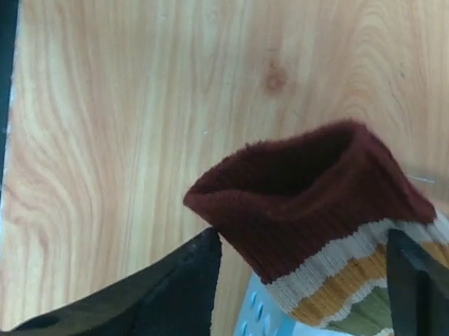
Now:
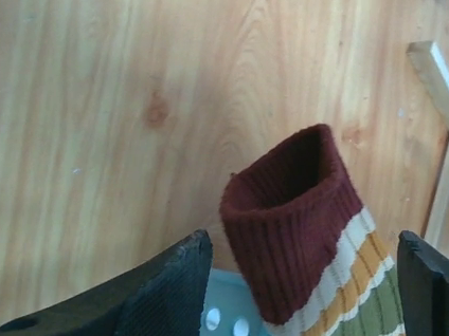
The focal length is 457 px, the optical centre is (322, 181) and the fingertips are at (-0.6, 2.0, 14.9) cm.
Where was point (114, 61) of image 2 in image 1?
[233, 40]
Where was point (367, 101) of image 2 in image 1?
out of view
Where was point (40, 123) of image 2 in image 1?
[177, 95]
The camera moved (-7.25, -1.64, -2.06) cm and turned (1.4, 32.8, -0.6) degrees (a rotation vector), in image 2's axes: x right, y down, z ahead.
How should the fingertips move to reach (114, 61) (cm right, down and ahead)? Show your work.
Same point in image 1: (233, 40)
Lens distortion: small
With the camera's turn undone = (233, 40) rotated by (-1.4, -32.8, 0.6) degrees = (-111, 2)
Shift in x = -111 − 114 = -225 px
Pixels from centre = -111 − 322 = -433 px
Depth = (focal length × move right − pixels from centre × move ahead) ÷ shift = (457 × (-7.25) − (-433) × (-2.06)) ÷ (-225) = (-3313.25 − 891.98) ÷ (-225) = -4205.23 ÷ (-225) = 18.7 cm
Right of the camera = (x − centre x) × depth ÷ focal length = (114 − 322) × 18.7 ÷ 457 = -8.5 cm
Down from the camera = (y − centre y) × depth ÷ focal length = (61 − 181) × 18.7 ÷ 457 = -4.9 cm
Offset = (right, down, depth) − fingertips = (-8.5, -4.9, 18.7) − (-0.6, 2.0, 14.9) = (-7.9, -6.9, 3.8) cm
Is that point where the fingertips would close? no
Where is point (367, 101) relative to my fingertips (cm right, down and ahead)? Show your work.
Same point in image 1: out of view, so can't triangulate
Estimated depth ≈ 35.7 cm
Right of the camera = (x − centre x) × depth ÷ focal length = (367 − 322) × 35.7 ÷ 457 = 3.5 cm
Down from the camera = (y − centre y) × depth ÷ focal length = (101 − 181) × 35.7 ÷ 457 = -6.2 cm
Offset = (right, down, depth) − fingertips = (3.5, -6.2, 35.7) − (-0.6, 2.0, 14.9) = (4.1, -8.2, 20.8) cm
Is that point where the fingertips would close? no
